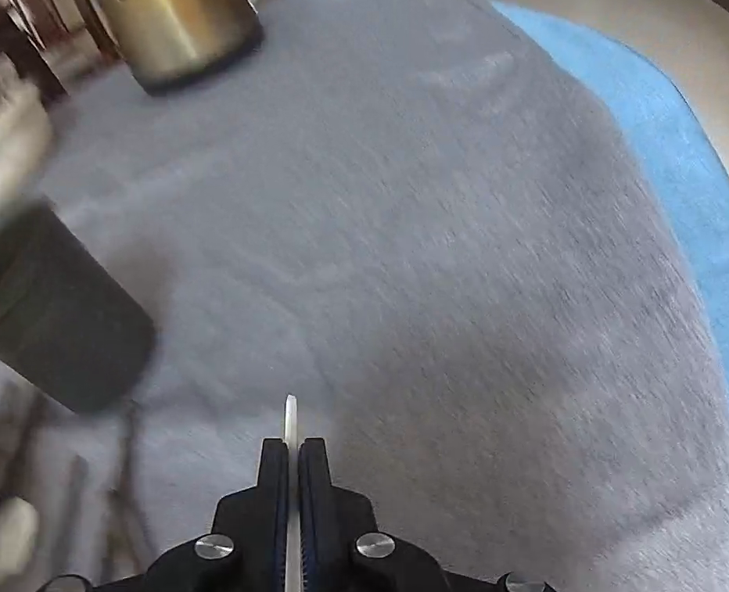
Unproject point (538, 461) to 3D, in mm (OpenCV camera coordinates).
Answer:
(69, 62, 170)

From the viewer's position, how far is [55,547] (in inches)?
7.12

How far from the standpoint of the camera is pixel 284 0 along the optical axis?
21.70 inches

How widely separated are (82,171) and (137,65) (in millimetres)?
126

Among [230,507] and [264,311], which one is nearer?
[230,507]

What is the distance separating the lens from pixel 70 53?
125.1 cm

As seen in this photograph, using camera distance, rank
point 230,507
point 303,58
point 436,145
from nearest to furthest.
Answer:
point 230,507 < point 436,145 < point 303,58

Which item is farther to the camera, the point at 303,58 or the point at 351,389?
the point at 303,58

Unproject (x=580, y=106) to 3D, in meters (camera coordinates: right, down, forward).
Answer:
(0.139, -0.118, 0.264)

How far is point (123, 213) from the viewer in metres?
0.33

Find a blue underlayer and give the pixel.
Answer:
(694, 212)

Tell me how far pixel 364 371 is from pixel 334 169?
0.15 metres

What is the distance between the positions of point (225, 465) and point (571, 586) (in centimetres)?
15.2

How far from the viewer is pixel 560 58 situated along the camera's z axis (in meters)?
0.31

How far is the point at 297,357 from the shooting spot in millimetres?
223

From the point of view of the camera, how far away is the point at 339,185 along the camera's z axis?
289 mm

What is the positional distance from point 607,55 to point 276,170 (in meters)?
0.27

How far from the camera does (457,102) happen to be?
31.5 centimetres
